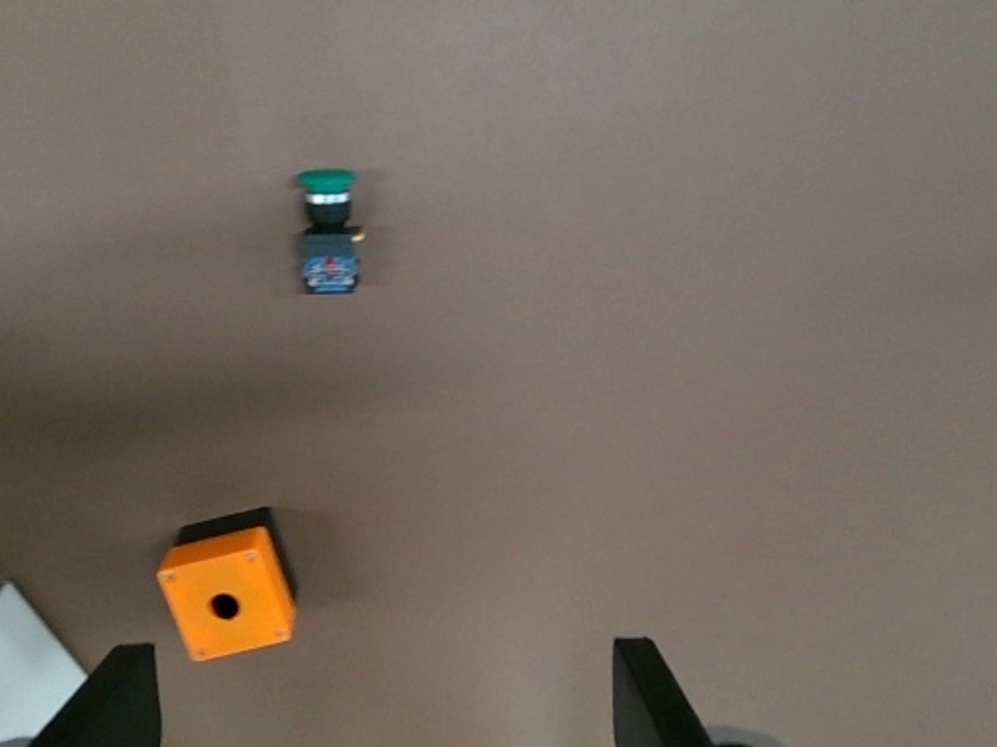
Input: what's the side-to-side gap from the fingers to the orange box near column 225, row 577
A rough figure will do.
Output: Left: 5 inches.
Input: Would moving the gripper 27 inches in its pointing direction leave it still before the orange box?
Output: No.
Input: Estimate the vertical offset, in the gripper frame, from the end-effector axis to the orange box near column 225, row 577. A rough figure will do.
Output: Down: 5 inches.
